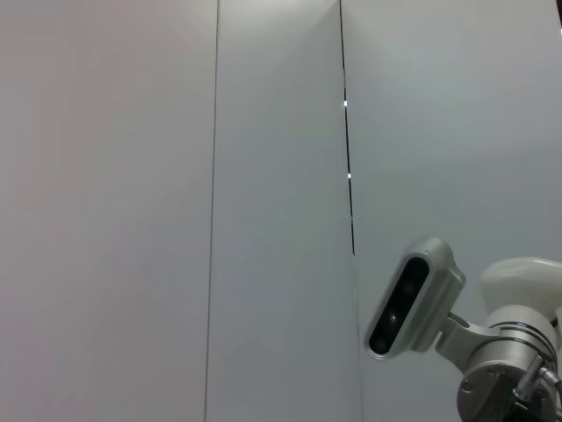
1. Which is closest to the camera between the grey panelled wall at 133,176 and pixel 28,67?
pixel 28,67
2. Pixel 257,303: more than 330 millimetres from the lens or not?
Yep
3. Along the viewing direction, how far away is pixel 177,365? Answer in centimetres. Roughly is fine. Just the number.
57
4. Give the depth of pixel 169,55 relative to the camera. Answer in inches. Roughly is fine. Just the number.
26
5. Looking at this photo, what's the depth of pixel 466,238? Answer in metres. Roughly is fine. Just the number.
0.89
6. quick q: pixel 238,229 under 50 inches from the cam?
Yep
